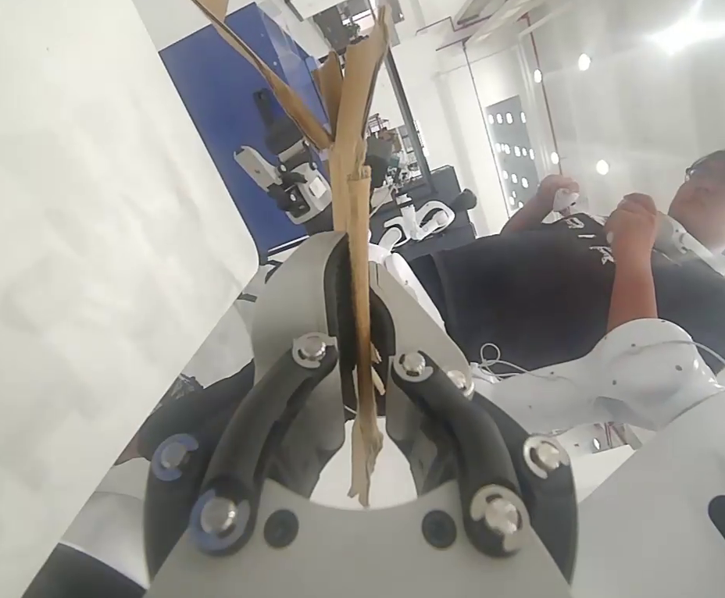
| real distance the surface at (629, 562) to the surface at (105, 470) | 41.2 centimetres |
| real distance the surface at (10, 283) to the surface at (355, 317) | 28.2 centimetres |
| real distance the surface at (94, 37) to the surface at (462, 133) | 741.3 centimetres |
